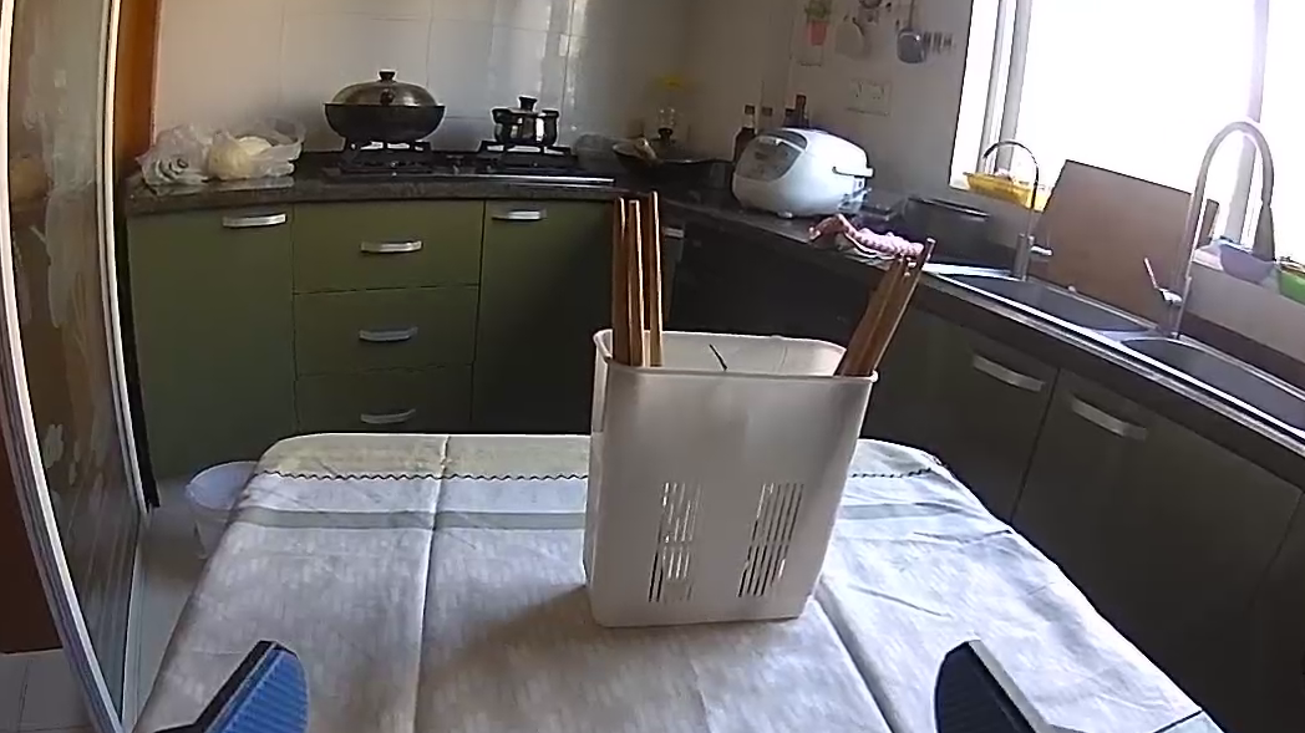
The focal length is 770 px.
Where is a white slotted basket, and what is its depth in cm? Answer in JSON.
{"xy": [719, 452], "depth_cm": 38.3}
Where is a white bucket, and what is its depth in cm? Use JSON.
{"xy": [213, 492], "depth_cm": 150.5}
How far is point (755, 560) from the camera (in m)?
0.42
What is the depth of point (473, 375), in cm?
197.6
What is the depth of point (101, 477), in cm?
120.2
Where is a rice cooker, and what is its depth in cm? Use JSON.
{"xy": [787, 172], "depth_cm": 163.7}
